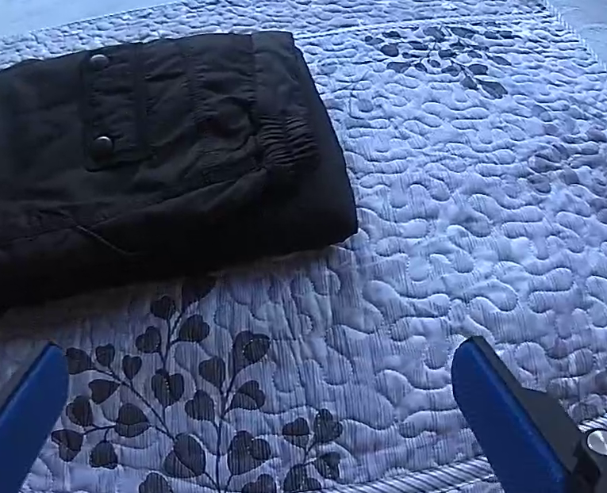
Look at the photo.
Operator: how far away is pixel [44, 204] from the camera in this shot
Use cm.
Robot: I'd estimate 29.5 centimetres.
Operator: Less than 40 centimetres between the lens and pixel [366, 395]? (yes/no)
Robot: yes
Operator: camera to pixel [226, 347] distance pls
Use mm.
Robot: Estimated at 315 millimetres.
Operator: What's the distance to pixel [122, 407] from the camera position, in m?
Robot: It's 0.290 metres away.
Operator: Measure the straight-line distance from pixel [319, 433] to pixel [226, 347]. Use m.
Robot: Estimated: 0.084 metres.
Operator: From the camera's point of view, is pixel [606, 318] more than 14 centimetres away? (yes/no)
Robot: yes
